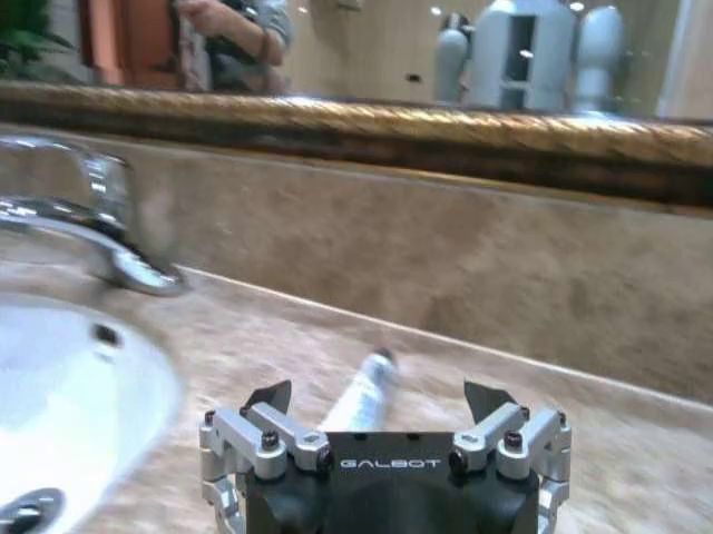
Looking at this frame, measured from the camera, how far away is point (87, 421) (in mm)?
424

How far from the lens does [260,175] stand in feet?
1.471

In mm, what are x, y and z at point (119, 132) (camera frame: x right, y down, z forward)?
(-349, -155, 524)

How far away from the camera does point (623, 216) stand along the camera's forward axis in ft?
1.052

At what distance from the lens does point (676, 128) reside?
29.0 centimetres

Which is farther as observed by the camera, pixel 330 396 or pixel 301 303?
pixel 301 303

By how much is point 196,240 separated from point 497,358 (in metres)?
0.400

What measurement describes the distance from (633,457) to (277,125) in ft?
1.328

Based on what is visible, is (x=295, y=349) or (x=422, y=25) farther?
(x=422, y=25)

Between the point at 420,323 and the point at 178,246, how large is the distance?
348 millimetres

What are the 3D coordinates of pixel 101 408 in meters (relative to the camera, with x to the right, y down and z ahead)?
(-0.302, 0.119, 0.422)

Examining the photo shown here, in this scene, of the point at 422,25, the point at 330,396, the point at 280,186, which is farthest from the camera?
the point at 422,25

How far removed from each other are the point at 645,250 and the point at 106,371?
573 mm

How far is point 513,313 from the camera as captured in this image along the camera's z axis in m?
0.366

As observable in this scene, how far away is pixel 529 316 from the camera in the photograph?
0.360 meters

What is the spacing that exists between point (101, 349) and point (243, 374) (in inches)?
9.67

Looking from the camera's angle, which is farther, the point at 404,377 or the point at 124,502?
the point at 404,377

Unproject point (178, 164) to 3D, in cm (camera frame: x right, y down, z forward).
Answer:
(-24.5, -11.3, 49.0)

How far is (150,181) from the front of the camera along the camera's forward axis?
0.511 metres

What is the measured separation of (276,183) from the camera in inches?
17.38

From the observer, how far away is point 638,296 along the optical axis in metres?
0.325

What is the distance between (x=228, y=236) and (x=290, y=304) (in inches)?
4.60

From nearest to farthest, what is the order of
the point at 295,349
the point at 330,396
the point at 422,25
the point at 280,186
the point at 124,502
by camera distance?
the point at 124,502
the point at 330,396
the point at 295,349
the point at 280,186
the point at 422,25
